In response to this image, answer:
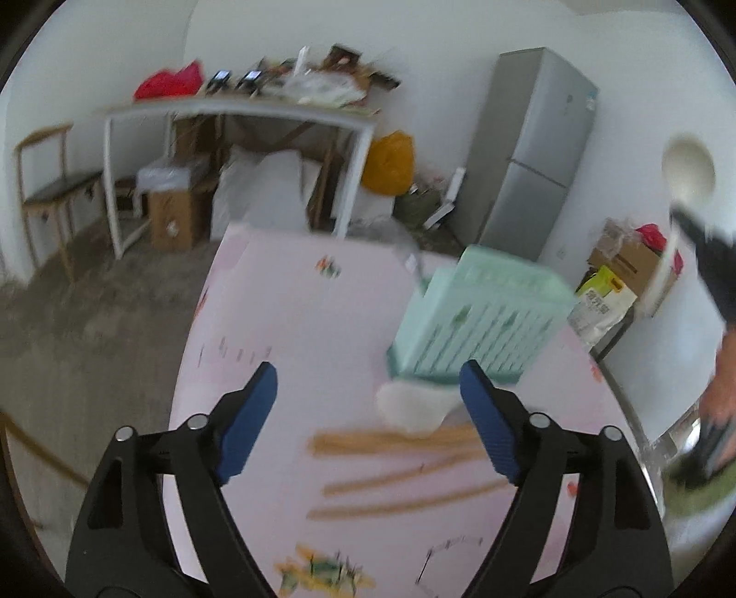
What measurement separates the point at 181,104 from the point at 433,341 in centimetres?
105.0

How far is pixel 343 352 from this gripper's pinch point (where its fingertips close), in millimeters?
178

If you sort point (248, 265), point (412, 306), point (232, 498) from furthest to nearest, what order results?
point (248, 265), point (412, 306), point (232, 498)

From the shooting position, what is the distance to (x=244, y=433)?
7.4 cm

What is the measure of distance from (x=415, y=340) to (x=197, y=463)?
22.2 centimetres

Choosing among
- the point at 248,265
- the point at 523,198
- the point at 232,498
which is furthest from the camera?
the point at 523,198

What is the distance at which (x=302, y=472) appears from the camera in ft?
0.61

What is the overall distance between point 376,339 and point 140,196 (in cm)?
172.9

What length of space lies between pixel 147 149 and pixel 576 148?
3.06m

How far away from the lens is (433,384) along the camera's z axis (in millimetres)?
289

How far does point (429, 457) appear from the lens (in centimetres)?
22.0

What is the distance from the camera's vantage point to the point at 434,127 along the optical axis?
6.015ft

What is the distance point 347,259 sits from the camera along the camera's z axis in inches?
18.48

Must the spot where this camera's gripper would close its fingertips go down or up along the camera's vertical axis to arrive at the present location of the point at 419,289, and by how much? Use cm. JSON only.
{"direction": "up", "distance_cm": 3.8}

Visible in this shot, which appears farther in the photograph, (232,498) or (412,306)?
(412,306)

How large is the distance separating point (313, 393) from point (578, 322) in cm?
131.1

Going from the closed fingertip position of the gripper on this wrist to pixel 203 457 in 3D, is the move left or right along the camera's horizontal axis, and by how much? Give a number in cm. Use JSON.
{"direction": "left", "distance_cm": 4.5}

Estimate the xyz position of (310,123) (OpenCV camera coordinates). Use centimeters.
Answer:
(-36.8, -105.1, 150.5)

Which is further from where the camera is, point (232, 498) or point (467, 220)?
point (467, 220)

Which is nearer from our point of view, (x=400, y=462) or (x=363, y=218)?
(x=400, y=462)

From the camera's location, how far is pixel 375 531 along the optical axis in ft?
0.51

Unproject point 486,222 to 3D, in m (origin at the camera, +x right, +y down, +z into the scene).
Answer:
(0.780, -0.468, 1.733)

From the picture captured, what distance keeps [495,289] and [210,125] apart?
79.43 inches

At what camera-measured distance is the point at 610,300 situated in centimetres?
96.9

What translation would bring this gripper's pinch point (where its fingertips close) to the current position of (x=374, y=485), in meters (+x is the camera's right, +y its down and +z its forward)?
(0.004, 0.121, 0.058)

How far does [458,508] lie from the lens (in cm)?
18.1

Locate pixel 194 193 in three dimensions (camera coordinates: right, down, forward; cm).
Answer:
(-78.7, -44.6, 103.7)
